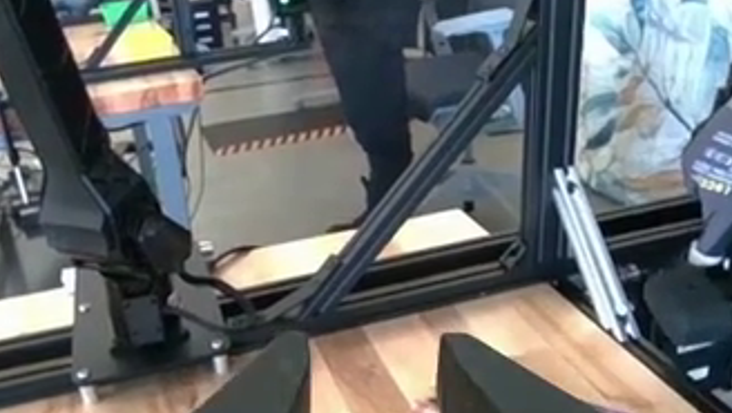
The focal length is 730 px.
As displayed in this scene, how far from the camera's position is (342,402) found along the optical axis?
538 millimetres

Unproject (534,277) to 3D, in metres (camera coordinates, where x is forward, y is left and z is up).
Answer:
(0.676, -0.154, -0.067)

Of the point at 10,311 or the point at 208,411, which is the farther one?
the point at 10,311

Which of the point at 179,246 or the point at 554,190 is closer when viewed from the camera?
the point at 179,246

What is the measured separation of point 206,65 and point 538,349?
4.271 feet

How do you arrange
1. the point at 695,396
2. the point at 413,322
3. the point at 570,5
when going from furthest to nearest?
1. the point at 413,322
2. the point at 570,5
3. the point at 695,396

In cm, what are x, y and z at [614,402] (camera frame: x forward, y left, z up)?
(52.5, -17.8, -14.2)

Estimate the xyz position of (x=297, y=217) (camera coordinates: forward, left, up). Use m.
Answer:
(2.872, 0.274, -0.047)

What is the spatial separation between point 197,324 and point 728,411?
400mm

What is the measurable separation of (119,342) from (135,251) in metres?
0.096

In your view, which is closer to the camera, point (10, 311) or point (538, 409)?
point (538, 409)

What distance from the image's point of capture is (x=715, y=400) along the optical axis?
517 mm

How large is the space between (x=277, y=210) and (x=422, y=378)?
242.9 centimetres

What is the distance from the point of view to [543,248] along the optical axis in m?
0.668

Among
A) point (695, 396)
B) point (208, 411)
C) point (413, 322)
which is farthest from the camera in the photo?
point (413, 322)

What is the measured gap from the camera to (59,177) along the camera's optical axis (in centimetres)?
49.4

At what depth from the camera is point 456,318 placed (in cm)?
63.4

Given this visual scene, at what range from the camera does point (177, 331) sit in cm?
58.6

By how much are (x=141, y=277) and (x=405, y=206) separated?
22.1 centimetres

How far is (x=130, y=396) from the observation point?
1.818 feet

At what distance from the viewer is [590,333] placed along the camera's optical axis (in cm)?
60.3

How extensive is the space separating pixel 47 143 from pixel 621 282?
46.2 cm

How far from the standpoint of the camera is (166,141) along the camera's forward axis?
1.597 metres
